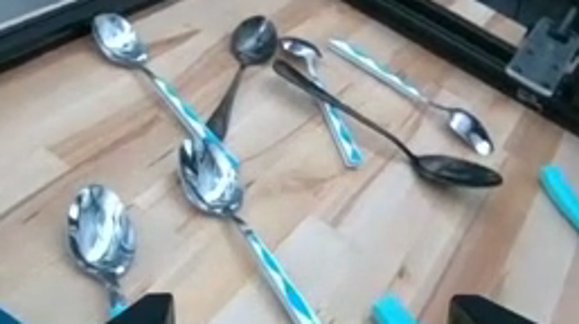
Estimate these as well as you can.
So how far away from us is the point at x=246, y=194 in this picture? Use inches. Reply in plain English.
19.4 inches or so.

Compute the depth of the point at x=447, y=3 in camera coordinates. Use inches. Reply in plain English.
I'd estimate 33.4 inches.

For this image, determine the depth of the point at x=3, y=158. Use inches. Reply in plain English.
17.2 inches, roughly.

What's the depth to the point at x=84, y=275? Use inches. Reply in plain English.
That's 15.5 inches.

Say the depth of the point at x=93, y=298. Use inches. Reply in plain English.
Approximately 15.1 inches.

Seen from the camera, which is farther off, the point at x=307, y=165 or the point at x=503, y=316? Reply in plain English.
The point at x=307, y=165 sits farther back.

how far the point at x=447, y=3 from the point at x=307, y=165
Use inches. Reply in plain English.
Estimated: 15.6 inches.

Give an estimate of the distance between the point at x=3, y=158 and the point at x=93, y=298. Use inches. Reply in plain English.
Looks like 4.5 inches.

